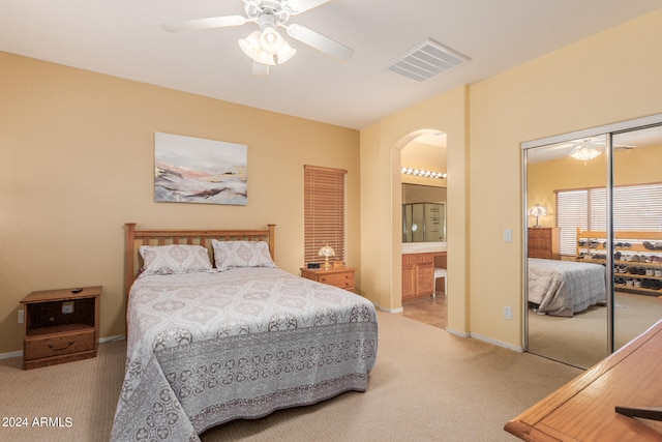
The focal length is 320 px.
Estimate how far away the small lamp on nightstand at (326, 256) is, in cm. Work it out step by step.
Edges: (326, 244), (326, 270)
Real span ≈ 36.4 cm
Apparent span = 270 - 244 = 26 px
Distance from the camera = focal length · real span / apparent span = 320 · 36.4 / 26 = 448.0 cm
